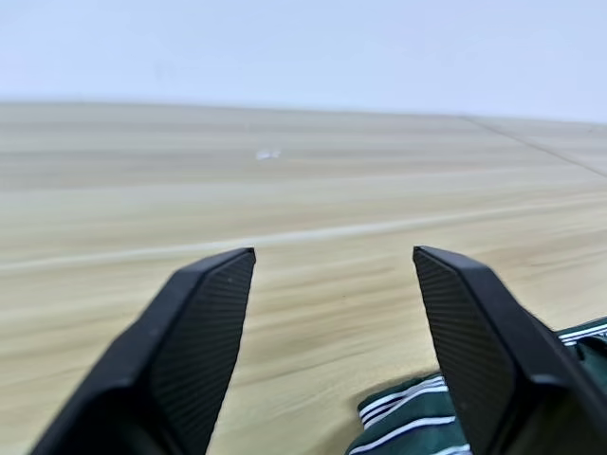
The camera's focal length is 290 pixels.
| the point at [380, 403] depth (from camera) | 17.3 centimeters |
| lens-to-point at [467, 425] distance | 6.8 centimeters |
| the point at [368, 362] distance from viewpoint | 20.1 centimeters |
